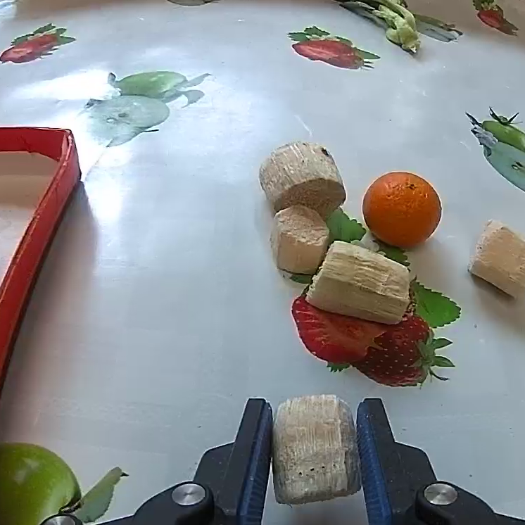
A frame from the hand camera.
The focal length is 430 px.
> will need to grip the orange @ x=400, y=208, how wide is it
approximately 3.6 cm
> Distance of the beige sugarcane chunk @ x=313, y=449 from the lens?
approximately 10.6 cm
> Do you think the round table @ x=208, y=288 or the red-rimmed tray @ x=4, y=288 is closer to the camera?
the red-rimmed tray
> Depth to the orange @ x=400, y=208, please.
approximately 18.4 cm
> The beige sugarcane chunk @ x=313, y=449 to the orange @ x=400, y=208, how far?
approximately 11.6 cm
